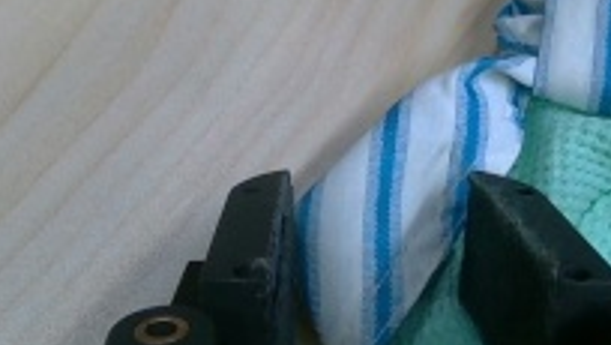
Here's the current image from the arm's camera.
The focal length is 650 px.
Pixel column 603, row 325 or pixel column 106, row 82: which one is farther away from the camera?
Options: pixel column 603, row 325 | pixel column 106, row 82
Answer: pixel column 106, row 82
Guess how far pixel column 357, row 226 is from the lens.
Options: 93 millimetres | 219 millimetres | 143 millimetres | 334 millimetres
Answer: 93 millimetres
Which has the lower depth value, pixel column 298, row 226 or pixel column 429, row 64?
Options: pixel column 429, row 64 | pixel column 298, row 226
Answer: pixel column 298, row 226
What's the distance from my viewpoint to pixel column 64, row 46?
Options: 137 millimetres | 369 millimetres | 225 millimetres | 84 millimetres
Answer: 137 millimetres
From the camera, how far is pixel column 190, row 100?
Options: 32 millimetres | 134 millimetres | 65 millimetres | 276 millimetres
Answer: 134 millimetres
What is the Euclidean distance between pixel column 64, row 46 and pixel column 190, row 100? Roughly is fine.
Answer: 29 millimetres
